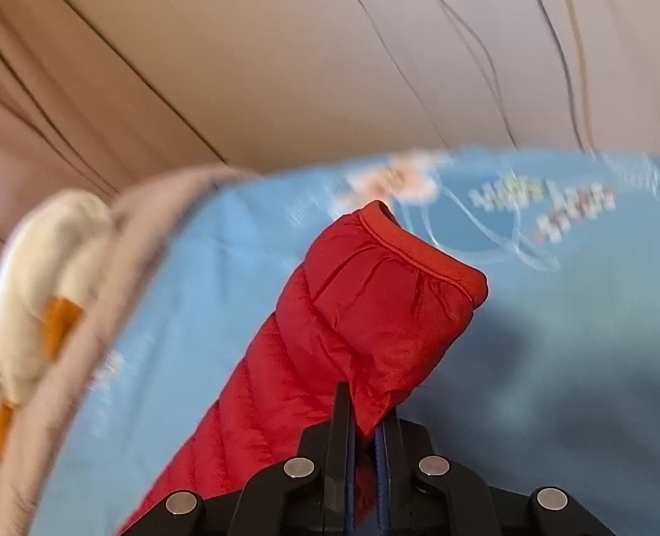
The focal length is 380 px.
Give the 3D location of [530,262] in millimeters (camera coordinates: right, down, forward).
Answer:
(112, -4, 194)

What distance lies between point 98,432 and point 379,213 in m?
0.519

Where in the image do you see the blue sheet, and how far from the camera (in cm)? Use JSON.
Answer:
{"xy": [642, 365], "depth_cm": 12.1}

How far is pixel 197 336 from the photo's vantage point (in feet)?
1.248

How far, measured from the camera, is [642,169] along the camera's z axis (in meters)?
0.174

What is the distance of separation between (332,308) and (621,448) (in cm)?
13.1

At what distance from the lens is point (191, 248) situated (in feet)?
1.792

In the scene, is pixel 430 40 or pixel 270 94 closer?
pixel 430 40

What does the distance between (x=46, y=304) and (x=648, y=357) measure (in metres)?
0.835

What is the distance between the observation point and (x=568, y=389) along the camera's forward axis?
0.459 feet

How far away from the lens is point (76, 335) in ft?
1.927

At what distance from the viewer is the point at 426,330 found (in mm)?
104

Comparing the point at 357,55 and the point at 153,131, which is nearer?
the point at 357,55

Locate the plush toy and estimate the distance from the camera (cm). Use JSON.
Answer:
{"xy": [47, 291], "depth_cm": 58.8}

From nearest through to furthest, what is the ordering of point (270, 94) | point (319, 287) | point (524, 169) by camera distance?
1. point (319, 287)
2. point (524, 169)
3. point (270, 94)

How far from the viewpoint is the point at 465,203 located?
0.835 feet

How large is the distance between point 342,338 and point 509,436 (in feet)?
0.315

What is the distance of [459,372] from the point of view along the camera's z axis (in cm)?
18.3

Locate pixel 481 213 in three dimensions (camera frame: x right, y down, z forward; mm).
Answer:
(100, -37, 239)
